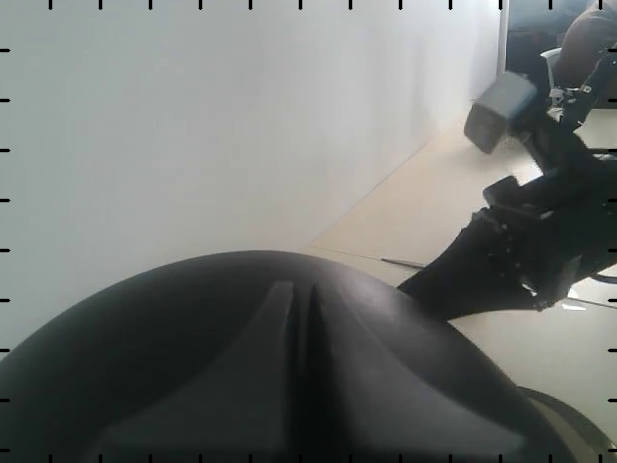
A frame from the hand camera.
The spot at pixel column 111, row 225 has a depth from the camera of 55.1 centimeters.
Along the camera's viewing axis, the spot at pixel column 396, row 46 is 108.1 centimeters out.
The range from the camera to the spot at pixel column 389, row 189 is 119.1 centimeters.
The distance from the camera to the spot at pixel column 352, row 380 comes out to 7.4 centimeters.
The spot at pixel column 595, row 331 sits 66.5 centimeters from the camera.
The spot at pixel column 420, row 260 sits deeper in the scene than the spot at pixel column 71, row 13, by 42.3 centimeters.
